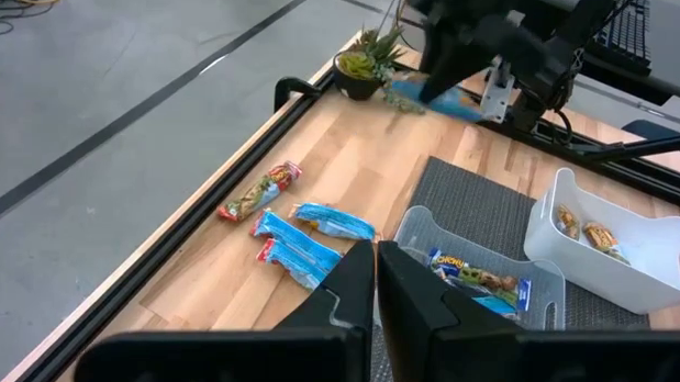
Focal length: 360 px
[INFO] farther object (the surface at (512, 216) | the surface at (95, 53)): the surface at (95, 53)
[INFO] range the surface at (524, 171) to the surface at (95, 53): 234.4 cm
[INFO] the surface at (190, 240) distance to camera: 45.5 cm
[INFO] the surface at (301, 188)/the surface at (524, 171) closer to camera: the surface at (301, 188)
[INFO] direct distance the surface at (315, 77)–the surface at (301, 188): 26.4 cm
